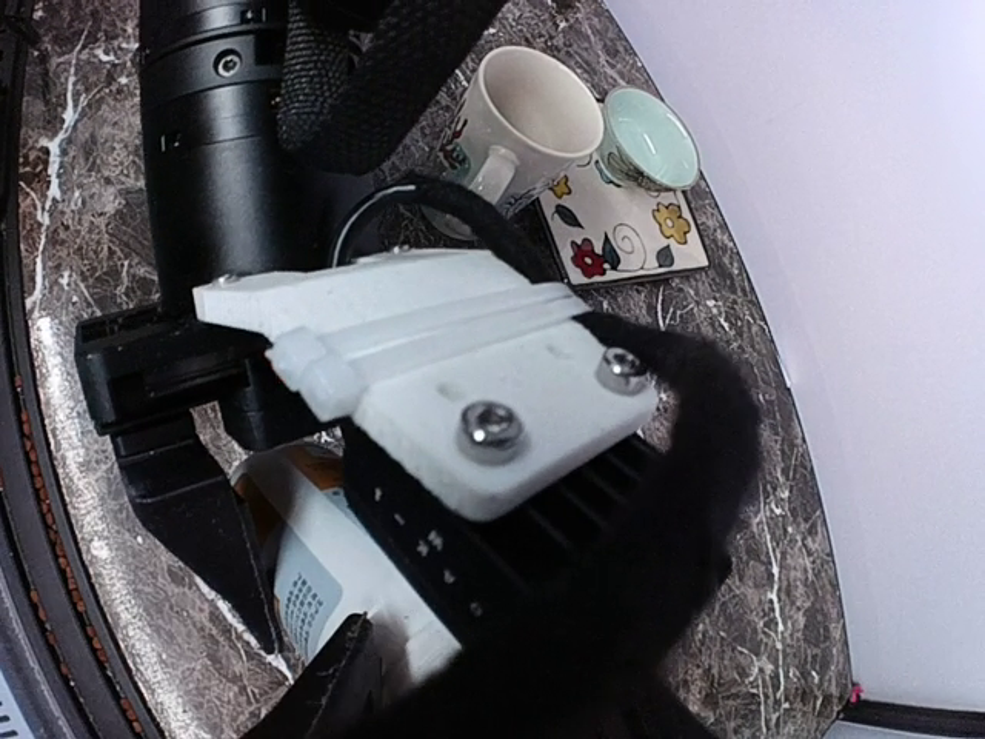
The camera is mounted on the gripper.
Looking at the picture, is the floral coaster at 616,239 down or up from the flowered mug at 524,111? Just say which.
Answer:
Down.
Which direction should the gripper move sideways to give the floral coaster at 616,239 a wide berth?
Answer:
Left.
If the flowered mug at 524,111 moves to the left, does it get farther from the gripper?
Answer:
No.
